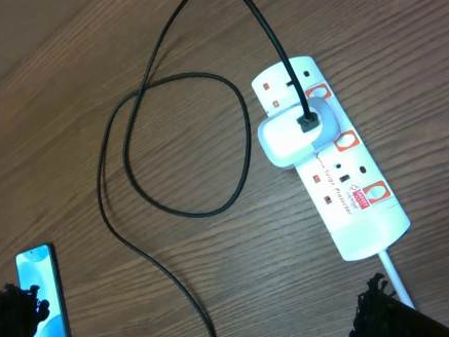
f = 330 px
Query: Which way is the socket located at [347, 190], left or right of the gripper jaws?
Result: Right.
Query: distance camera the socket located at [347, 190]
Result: ~30.6 centimetres.
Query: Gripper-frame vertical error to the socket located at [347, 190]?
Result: 6.2 centimetres down.
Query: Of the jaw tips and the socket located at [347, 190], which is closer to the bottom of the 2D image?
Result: The jaw tips.
